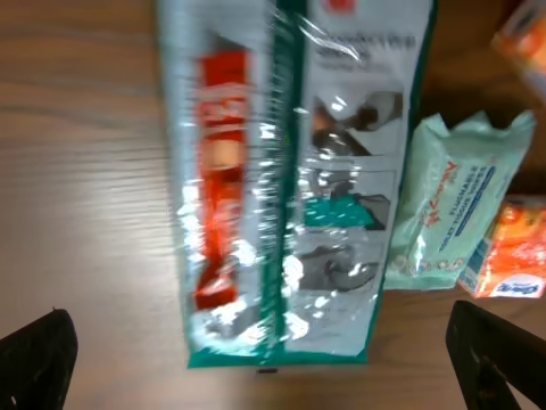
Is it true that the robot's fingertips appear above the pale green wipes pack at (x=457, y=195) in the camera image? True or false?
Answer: False.
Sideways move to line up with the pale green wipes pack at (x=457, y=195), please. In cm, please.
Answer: That's 11.9 cm to the right.
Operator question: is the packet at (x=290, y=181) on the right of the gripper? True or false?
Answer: true
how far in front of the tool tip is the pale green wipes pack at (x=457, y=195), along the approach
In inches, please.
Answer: 5.0 in ahead.
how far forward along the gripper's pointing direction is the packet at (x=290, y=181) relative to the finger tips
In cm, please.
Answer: Looks like 12.9 cm.
